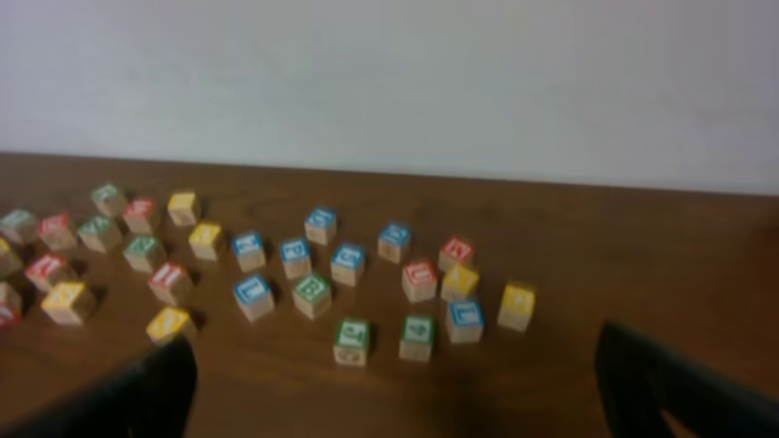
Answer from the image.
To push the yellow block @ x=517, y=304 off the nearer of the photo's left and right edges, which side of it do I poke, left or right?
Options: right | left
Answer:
left
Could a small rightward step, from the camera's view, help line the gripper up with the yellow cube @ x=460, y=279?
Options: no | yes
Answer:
yes
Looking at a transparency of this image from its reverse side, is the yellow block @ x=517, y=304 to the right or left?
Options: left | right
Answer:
left
